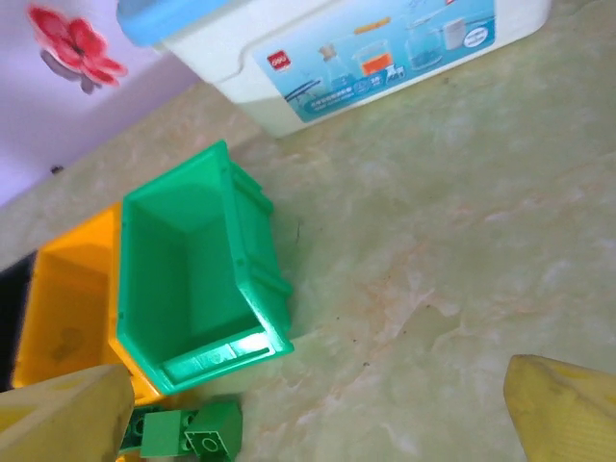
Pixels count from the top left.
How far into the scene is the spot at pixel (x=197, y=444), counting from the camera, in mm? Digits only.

286

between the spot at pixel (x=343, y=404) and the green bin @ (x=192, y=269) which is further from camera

green bin @ (x=192, y=269)

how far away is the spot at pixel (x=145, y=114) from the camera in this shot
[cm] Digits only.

57.6

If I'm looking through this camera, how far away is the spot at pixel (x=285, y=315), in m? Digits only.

0.306

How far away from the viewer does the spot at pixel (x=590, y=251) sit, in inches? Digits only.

9.5

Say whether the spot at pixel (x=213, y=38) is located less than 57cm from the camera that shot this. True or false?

True

